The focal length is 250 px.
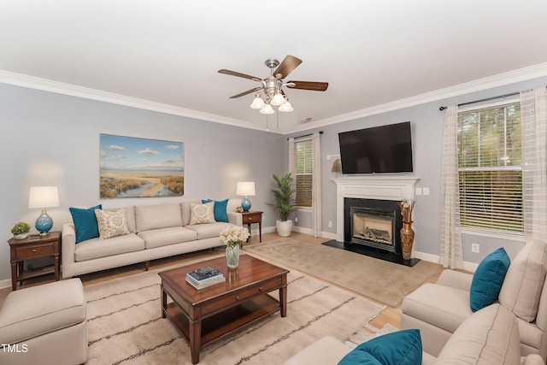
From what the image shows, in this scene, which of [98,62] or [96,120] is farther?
[96,120]

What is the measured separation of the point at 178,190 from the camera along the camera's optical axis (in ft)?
15.4

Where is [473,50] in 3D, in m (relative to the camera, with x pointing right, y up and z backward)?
(2.14, 1.42, -2.65)

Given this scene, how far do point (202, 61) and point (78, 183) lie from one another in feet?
8.82

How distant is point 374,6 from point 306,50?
781mm

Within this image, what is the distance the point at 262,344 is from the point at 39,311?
1.57m

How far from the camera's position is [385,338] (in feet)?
2.90

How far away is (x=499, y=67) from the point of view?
3068 mm

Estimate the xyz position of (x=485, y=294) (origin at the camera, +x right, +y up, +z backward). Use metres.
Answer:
(1.39, -0.73, -1.63)

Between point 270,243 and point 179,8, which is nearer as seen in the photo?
point 179,8

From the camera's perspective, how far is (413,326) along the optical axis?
1.81 meters

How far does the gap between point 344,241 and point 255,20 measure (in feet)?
14.1

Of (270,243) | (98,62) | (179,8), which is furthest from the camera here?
(270,243)

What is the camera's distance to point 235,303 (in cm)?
205

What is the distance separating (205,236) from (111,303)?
5.46ft

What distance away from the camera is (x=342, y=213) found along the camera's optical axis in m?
5.19

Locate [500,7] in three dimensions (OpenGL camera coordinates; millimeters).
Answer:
(1829, 1412, -2002)

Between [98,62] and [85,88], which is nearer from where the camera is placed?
[98,62]

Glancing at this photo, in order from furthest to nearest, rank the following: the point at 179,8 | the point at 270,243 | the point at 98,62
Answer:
the point at 270,243 → the point at 98,62 → the point at 179,8

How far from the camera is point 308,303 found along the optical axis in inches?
105

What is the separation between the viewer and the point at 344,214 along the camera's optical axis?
17.0 ft

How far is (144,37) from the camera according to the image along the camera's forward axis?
239 centimetres

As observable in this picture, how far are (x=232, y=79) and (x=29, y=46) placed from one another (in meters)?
2.10
